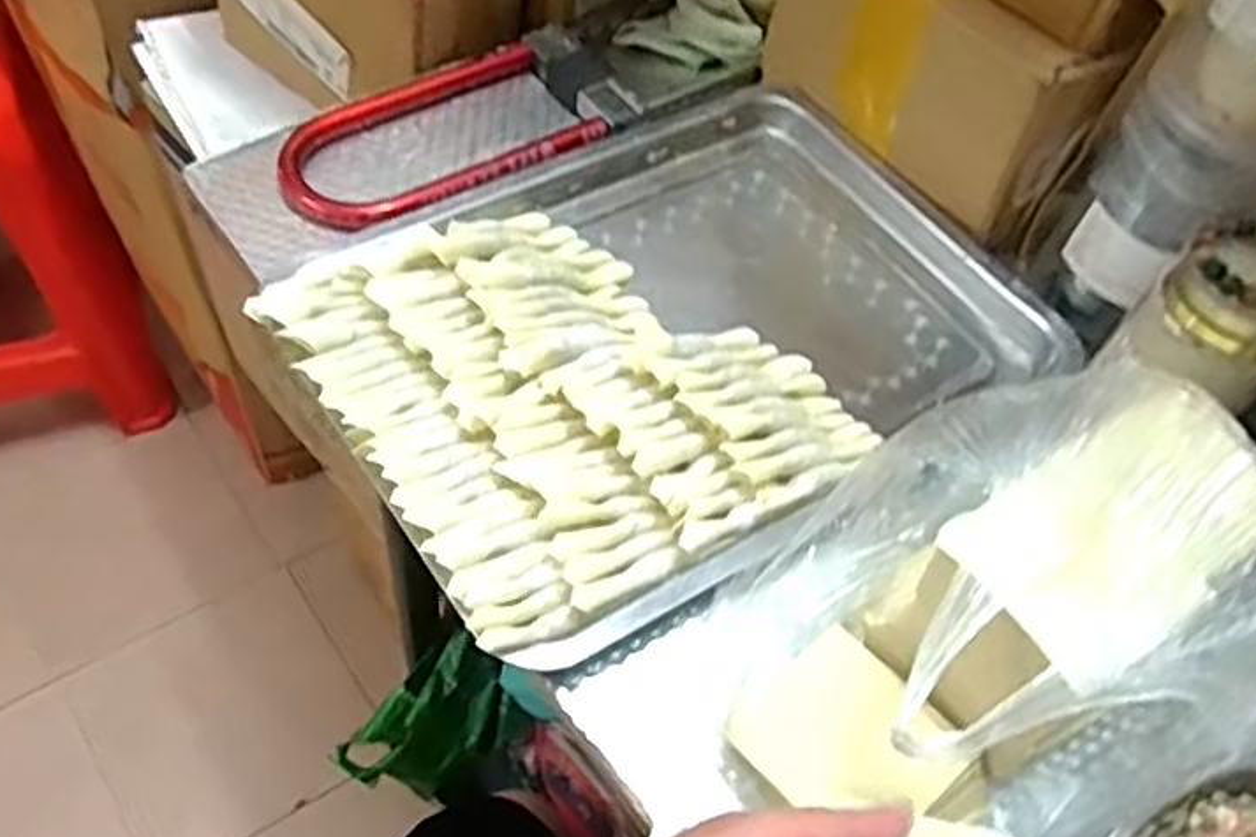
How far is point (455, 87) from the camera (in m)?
0.671
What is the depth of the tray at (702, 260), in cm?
59.3
